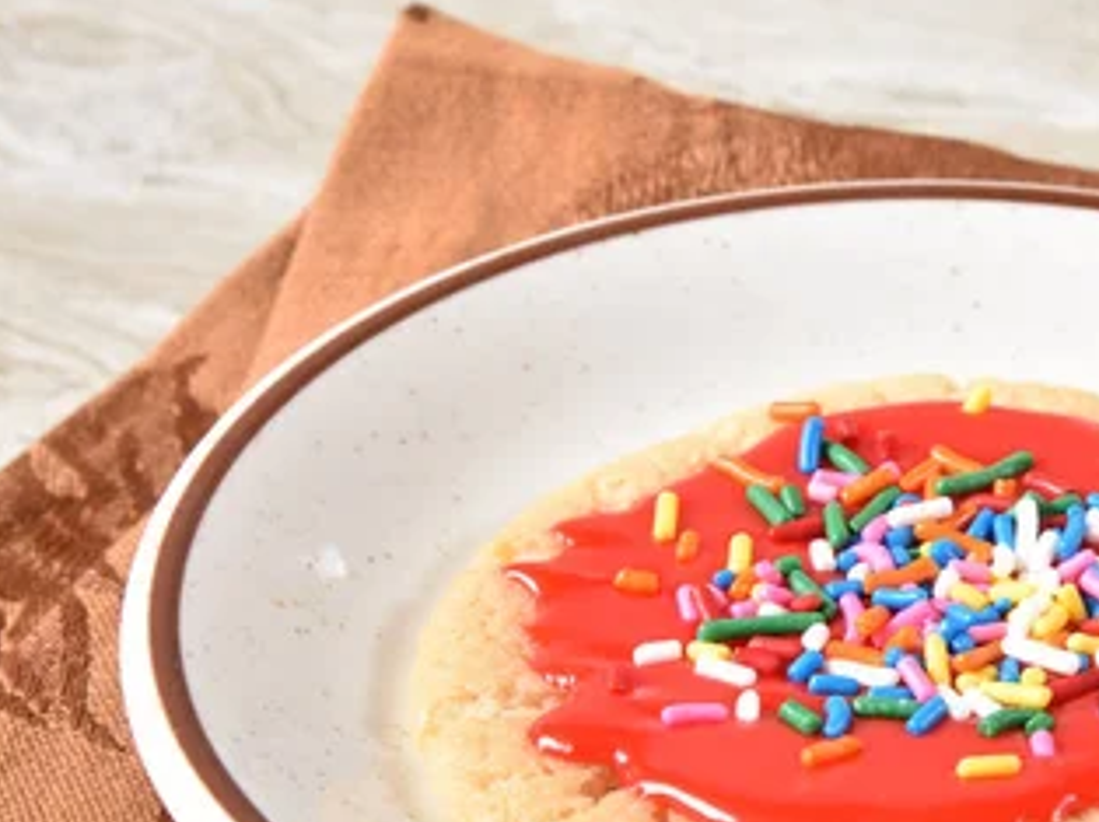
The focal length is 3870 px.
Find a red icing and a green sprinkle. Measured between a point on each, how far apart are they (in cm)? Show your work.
Red icing: at (897, 760), depth: about 37.9 cm
Green sprinkle: at (754, 627), depth: about 39.7 cm
Gap across the image: about 2.0 cm
Depth gap = 39.7 - 37.9 = 1.8 cm
Total distance = sqrt(gap across the image^2 + depth gap^2) = sqrt(2.0^2 + 1.8^2) = 2.7 cm
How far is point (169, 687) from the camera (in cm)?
37.3
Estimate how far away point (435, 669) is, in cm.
40.0
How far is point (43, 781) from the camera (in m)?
0.39
